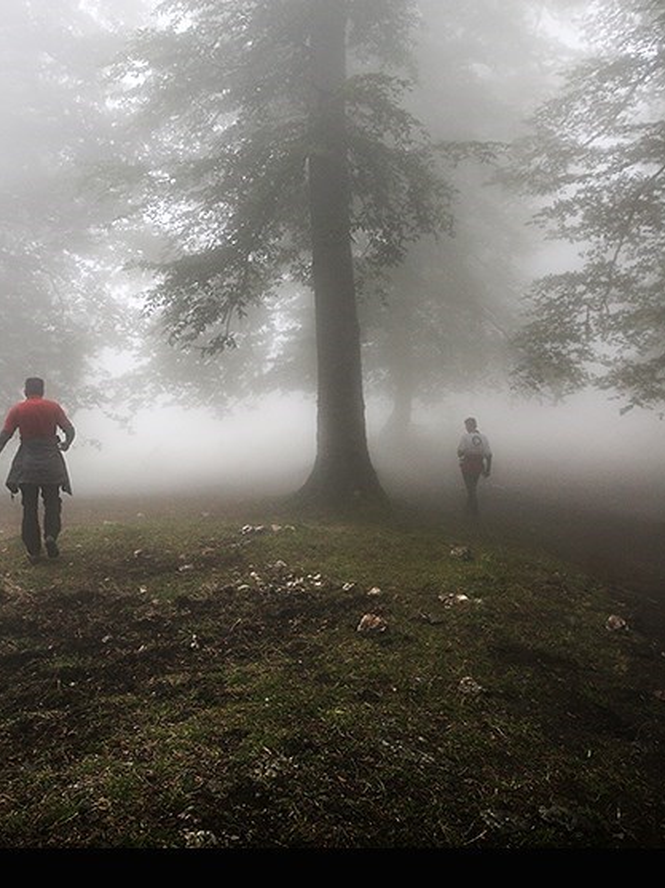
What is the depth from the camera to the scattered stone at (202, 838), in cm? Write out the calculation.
Edges: (182, 839), (218, 839)
Actual span parallel to the image plane ≈ 17.1 cm
Span in the image = 218 − 182 = 36 px
Focal length ≈ 550 px
Distance from the camera = focal length × actual span / span in the image = 550 × 17.1 / 36 = 261.2 cm
